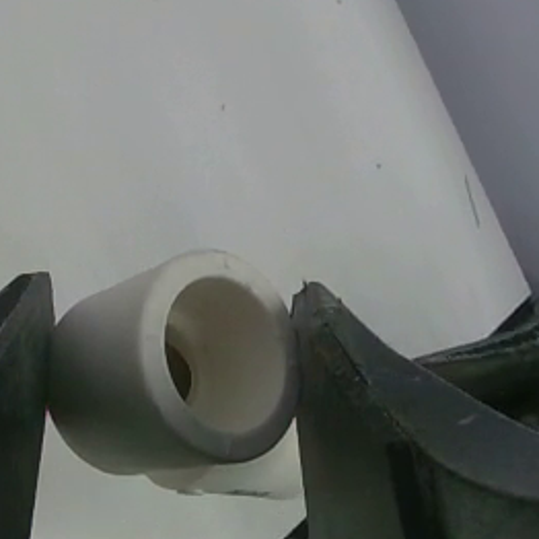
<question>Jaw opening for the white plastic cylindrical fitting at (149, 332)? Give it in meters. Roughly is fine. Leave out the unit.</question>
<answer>0.04</answer>
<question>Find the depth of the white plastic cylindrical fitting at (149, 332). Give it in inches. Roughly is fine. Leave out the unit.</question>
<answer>5</answer>
